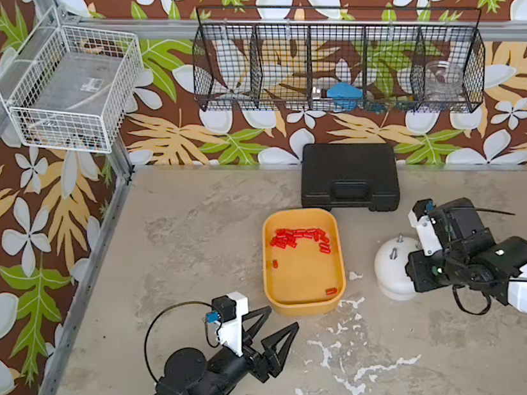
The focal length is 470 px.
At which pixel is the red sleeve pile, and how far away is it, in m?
(287, 237), 1.081 m
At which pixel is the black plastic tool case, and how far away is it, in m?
(334, 174), 1.162 m
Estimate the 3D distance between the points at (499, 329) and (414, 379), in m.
0.209
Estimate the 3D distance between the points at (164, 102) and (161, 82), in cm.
5.3
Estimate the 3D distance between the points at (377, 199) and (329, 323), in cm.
32.1
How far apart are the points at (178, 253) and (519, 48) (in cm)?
87.4
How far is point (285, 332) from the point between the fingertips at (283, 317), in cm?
5.4
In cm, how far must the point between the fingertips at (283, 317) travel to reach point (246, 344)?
8.9
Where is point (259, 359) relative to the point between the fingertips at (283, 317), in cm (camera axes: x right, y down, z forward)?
-2.8, 4.5, -8.9
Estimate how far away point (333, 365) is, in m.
0.903
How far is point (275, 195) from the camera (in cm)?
117.2
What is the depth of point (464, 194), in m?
1.201
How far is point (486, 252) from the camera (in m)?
0.616
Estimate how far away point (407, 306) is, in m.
0.978
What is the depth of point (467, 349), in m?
0.924
